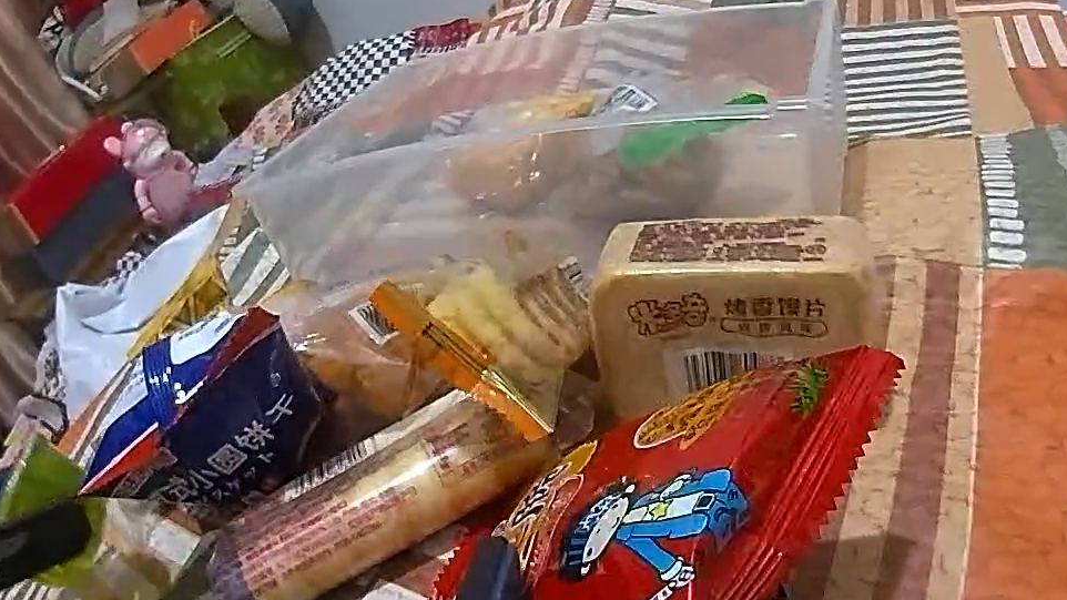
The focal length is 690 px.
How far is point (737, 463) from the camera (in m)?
0.103
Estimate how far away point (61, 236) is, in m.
0.863
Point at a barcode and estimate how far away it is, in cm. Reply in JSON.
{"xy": [688, 367], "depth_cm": 18.6}
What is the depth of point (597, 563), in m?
0.105
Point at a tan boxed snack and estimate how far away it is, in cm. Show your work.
Pixel: (693, 303)
Edges: (592, 327), (873, 272)
Size in pixels = √((873 − 592)² + (327 − 272)²) = 286 px
Physical size ≈ 7.4 cm
Distance = focal length × physical size / size in pixels = 690 × 7.4 / 286 = 17.9 cm
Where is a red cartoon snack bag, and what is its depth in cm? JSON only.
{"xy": [663, 532], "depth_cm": 10.1}
